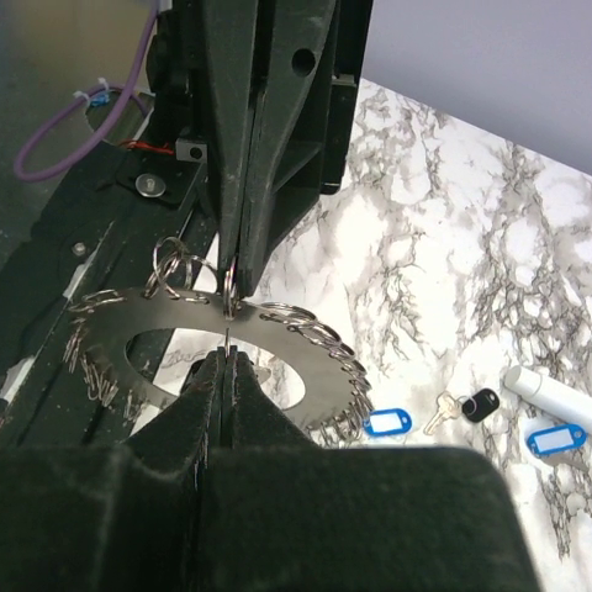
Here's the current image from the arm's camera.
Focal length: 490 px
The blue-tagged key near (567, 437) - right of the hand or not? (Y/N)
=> Y.
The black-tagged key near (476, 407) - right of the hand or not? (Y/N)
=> Y.
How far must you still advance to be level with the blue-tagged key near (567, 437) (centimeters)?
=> About 10.3 cm.
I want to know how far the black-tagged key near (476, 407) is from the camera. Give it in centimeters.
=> About 45.4 cm.
